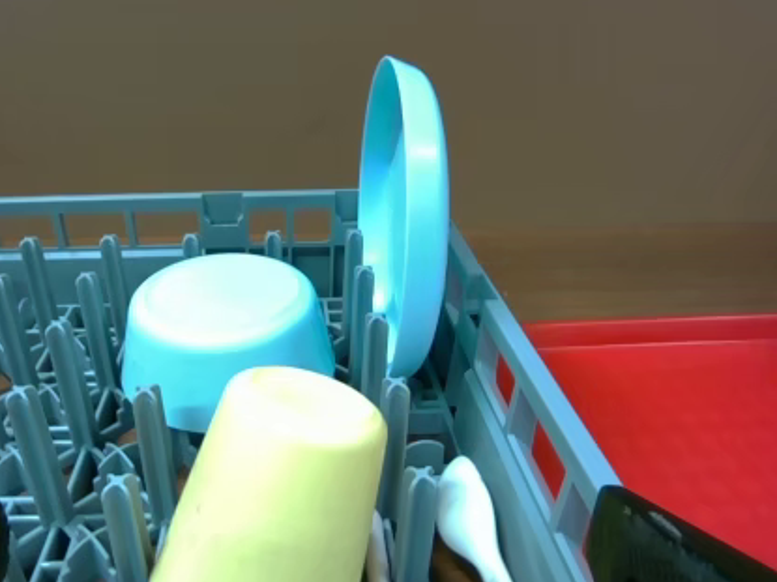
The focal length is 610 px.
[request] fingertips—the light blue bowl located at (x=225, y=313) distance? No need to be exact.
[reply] 8 in
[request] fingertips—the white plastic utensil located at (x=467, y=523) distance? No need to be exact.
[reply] 8 in
